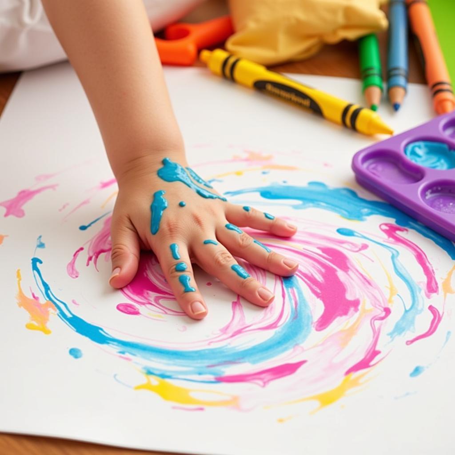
Input: When you look at this photo, can you tell me which of the two, the surface at (196, 183) or the orange scissors near (191, 39), is positioned farther away from the camera that took it?
[1] the surface at (196, 183) [2] the orange scissors near (191, 39)
Output: 2
Input: depth of the yellow crayon near (293, 93) relative to the surface at (259, 336), how much more
[1] 306 millimetres [2] 69 millimetres [3] 644 millimetres [4] 146 millimetres
Output: 4
Input: How far is the surface at (174, 57) from me, looking through this camera?
[1] 589 millimetres [2] 859 millimetres [3] 404 millimetres [4] 277 millimetres
Output: 1
Input: how far is the surface at (174, 57) from the orange scissors near (191, 39) in real life
[1] 33 millimetres [2] 147 millimetres [3] 15 millimetres [4] 69 millimetres
Output: 3
Input: How far is the yellow crayon near (293, 93) located from the surface at (271, 113)?
[1] 31 millimetres [2] 53 millimetres [3] 18 millimetres [4] 92 millimetres
Output: 3
Input: At what distance from the camera does the surface at (271, 113) appear?
[1] 546 millimetres [2] 330 millimetres
Output: 1
Input: Compute the norm of the vector from the surface at (196, 183) to the surface at (259, 336).
[1] 93 millimetres [2] 48 millimetres [3] 25 millimetres [4] 181 millimetres
Output: 1
